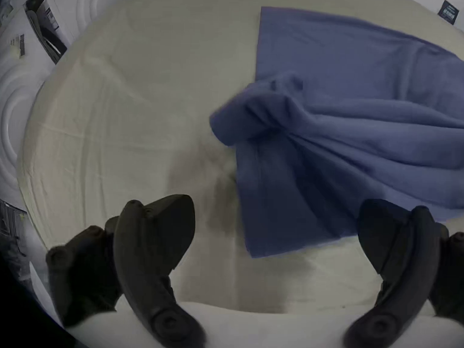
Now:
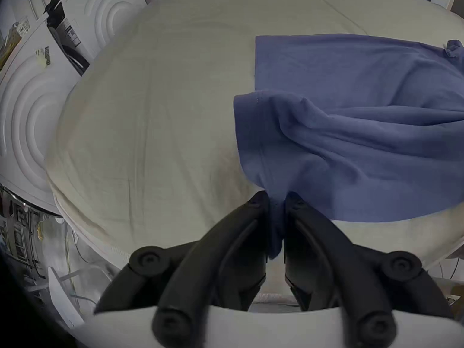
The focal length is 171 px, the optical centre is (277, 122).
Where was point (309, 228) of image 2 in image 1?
on the gripper
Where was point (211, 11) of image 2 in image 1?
[190, 4]
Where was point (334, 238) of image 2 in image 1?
on the gripper
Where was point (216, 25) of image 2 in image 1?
[187, 30]
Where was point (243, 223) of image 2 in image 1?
on the gripper
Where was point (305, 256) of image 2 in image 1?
on the gripper
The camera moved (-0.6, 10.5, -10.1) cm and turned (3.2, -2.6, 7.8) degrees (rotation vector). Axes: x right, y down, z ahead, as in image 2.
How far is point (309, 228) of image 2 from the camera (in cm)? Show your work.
Same point in image 1: it moves with the camera, so can't triangulate
Depth ~ 6.8 cm
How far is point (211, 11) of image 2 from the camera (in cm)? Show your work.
Same point in image 1: (190, 4)
Lens distortion: too large to triangulate
Depth ~ 36.5 cm
